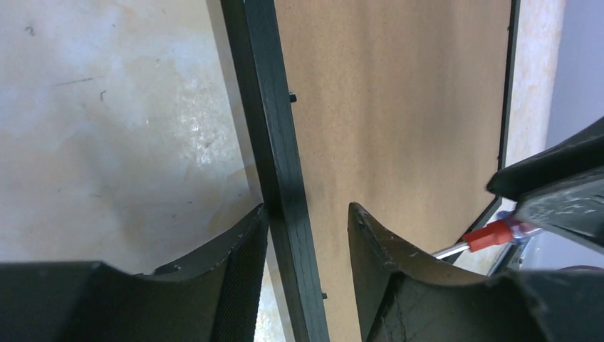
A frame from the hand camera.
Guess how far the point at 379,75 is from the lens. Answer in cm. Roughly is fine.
19 centimetres
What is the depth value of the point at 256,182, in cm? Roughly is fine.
15 centimetres
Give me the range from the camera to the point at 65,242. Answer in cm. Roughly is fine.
10 centimetres
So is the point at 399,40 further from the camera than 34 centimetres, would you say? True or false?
false
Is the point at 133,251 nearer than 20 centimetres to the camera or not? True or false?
true
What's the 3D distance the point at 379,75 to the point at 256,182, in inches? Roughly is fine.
4 inches
